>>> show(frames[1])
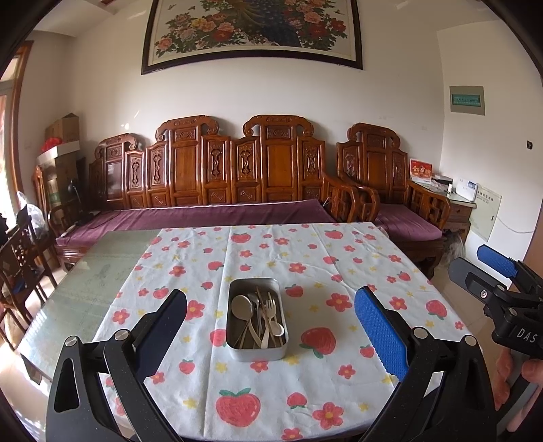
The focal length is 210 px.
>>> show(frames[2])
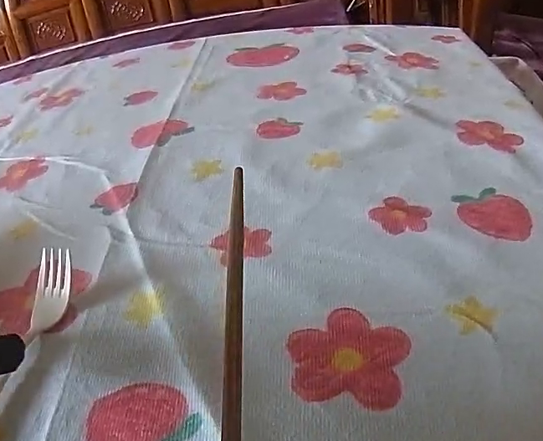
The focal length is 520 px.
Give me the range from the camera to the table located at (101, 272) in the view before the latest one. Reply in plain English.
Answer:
Relative to the camera, the table located at (101, 272) in the view before the latest one sits at a depth of 57.8 centimetres.
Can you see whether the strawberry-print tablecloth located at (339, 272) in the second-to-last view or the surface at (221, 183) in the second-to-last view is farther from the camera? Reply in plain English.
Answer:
In terms of distance to the camera, between the strawberry-print tablecloth located at (339, 272) in the second-to-last view and the surface at (221, 183) in the second-to-last view the larger belongs to the surface at (221, 183) in the second-to-last view.
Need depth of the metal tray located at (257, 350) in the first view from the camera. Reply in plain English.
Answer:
Looking through the camera, the metal tray located at (257, 350) in the first view is about 34.2 centimetres away.
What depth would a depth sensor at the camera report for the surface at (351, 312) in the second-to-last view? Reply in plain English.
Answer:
Seen from the camera, the surface at (351, 312) in the second-to-last view lies at a depth of 48.0 centimetres.
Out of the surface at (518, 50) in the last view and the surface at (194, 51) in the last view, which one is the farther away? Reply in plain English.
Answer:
Of the surface at (518, 50) in the last view and the surface at (194, 51) in the last view, the camera is farther from the surface at (518, 50) in the last view.
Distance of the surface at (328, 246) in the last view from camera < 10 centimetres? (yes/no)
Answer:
no
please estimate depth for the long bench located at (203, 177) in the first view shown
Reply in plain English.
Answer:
Relative to the camera, the long bench located at (203, 177) in the first view shown sits at a depth of 146.1 centimetres.
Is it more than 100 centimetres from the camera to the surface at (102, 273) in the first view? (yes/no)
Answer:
no
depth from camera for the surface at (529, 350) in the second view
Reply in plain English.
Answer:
Relative to the camera, the surface at (529, 350) in the second view sits at a depth of 21.6 centimetres.
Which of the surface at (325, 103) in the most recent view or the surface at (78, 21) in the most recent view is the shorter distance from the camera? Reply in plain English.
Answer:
When the surface at (325, 103) in the most recent view and the surface at (78, 21) in the most recent view are compared by distance to the camera, the closer is the surface at (325, 103) in the most recent view.
